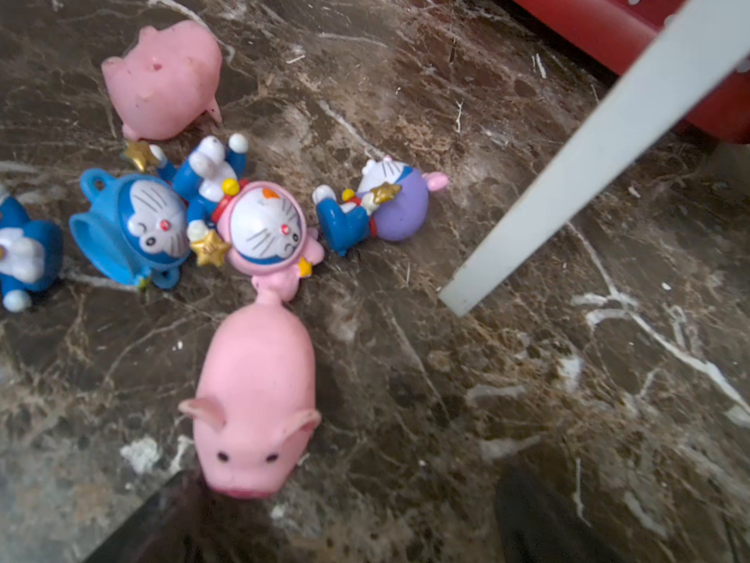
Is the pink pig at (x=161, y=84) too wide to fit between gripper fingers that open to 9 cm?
No.
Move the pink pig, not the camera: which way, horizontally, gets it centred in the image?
Right.
